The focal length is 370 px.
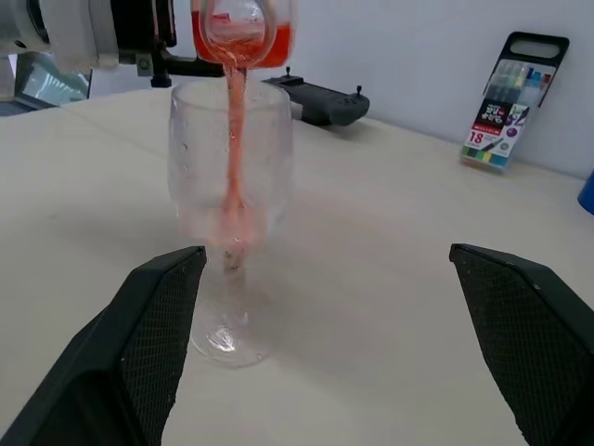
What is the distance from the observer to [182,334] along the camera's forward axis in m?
0.082

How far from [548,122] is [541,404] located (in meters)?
0.623

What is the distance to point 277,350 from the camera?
0.849 feet

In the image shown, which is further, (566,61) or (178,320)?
(566,61)

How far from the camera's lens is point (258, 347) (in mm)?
260

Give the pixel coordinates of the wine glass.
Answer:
(232, 214)

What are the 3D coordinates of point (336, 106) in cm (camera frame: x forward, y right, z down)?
(58.5, 6.8, -18.4)

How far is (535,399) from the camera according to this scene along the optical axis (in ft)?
0.225

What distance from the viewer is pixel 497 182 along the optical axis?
52.5cm

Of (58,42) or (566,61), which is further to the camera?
(566,61)

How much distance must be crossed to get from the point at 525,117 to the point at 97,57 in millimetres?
539

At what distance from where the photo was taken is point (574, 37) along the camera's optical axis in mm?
501

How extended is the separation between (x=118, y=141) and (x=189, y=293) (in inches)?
20.68

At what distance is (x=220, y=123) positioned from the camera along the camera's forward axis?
6.66 inches

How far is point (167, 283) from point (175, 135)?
0.119 m

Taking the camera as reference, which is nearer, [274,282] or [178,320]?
[178,320]

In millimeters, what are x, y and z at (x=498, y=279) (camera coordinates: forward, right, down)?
(81, 46, 13)

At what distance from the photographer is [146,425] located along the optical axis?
6.3 cm
